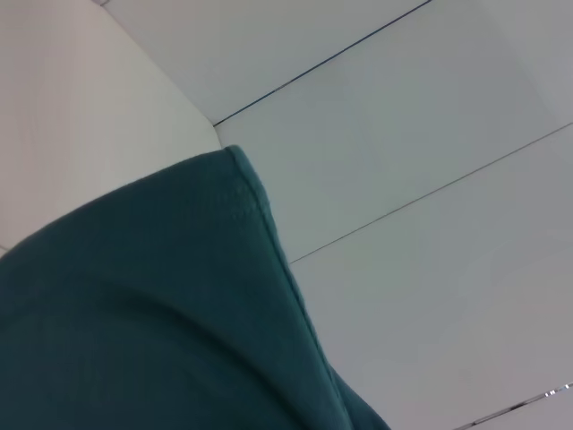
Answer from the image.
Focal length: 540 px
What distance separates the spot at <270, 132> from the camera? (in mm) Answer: 1213
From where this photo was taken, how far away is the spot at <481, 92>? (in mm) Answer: 1050
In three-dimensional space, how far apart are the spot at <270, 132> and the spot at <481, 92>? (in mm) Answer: 439
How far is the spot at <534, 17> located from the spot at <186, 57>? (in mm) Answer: 678
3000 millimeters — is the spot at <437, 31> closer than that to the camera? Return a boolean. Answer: True
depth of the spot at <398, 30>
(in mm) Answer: 1158
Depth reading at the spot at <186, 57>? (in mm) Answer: 1088
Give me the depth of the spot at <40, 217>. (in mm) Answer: 512
